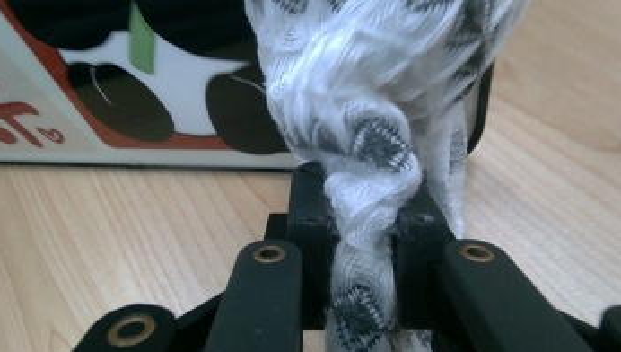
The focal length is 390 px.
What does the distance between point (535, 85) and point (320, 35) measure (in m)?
0.116

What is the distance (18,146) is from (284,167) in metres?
0.143

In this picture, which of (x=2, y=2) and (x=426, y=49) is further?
(x=2, y=2)

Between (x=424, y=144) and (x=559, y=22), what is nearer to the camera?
(x=424, y=144)

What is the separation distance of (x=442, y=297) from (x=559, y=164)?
3.73 inches

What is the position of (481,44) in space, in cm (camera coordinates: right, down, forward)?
(3.1, -2.4, 7.0)

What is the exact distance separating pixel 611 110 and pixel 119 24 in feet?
0.564

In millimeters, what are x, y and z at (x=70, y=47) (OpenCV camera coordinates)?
(-83, -44, 135)

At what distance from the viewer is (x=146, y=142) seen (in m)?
0.173

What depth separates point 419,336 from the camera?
0.085 metres

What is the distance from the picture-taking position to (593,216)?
129 mm

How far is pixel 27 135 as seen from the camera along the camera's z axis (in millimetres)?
190

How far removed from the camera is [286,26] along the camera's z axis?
74 mm

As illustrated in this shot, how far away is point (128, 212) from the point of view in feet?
0.609

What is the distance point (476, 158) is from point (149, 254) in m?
0.144

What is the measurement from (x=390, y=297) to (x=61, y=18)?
0.130 metres

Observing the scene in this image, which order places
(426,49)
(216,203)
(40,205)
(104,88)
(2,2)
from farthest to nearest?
(40,205)
(216,203)
(104,88)
(2,2)
(426,49)

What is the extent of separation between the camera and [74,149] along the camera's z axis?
19.2 centimetres

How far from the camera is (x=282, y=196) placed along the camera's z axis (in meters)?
0.165

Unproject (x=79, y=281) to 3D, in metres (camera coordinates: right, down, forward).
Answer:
(-0.107, 0.049, 0.181)

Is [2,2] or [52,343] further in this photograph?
[52,343]

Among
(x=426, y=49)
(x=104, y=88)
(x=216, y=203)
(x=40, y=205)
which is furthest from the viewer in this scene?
(x=40, y=205)

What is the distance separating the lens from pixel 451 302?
0.069 metres
